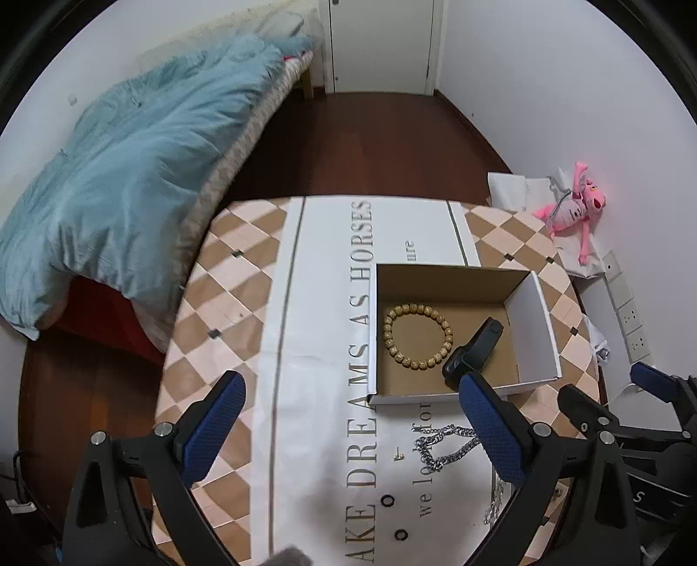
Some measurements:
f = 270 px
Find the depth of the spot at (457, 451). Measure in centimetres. The spot at (457, 451) sits about 22.0 cm away.
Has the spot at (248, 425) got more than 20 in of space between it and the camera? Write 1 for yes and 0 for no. 0
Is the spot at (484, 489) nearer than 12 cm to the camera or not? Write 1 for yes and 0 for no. 0
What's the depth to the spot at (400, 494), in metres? The camera is 0.202 m from the spot at (400, 494).
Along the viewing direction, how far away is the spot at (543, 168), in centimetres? I'd say 80.5 cm.
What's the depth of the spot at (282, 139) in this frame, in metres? Close to 1.346 m.
